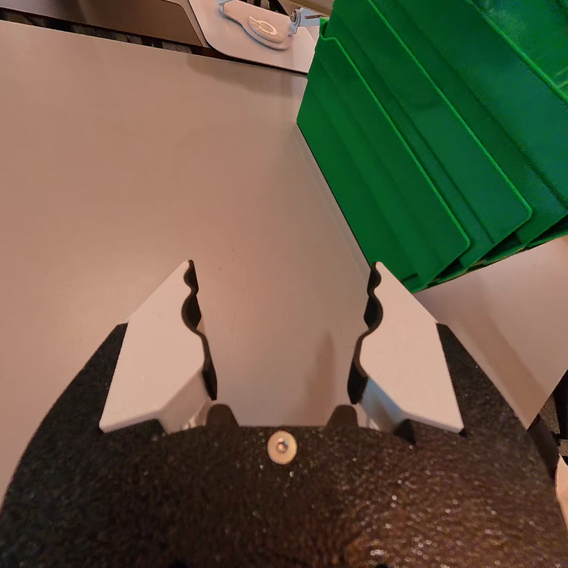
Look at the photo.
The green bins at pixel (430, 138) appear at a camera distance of 18.8 centimeters.
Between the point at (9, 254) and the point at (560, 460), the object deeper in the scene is the point at (560, 460).
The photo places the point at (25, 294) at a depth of 15.5 centimeters.
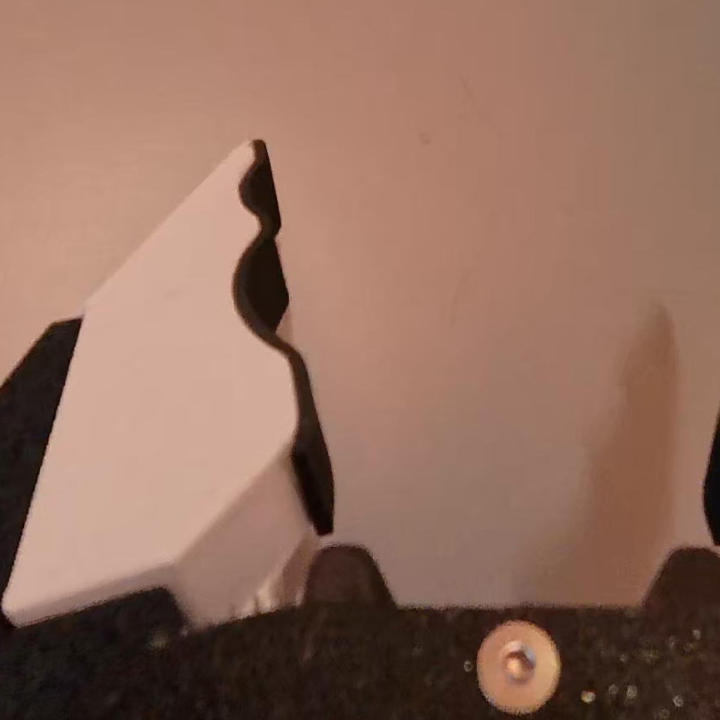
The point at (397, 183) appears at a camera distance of 18.6 centimeters.
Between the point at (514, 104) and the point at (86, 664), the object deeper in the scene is the point at (514, 104).
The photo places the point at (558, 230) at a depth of 19.0 centimeters.
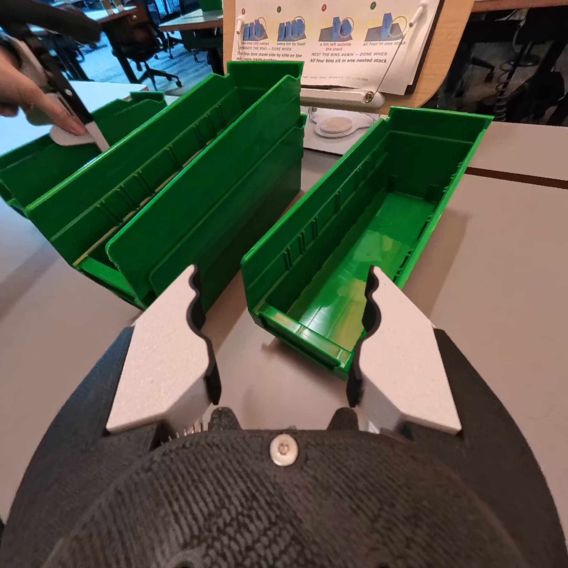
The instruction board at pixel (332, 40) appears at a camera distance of 31.1 centimeters.
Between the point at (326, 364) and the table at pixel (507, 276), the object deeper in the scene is the table at pixel (507, 276).
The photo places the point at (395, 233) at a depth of 30.4 centimeters.
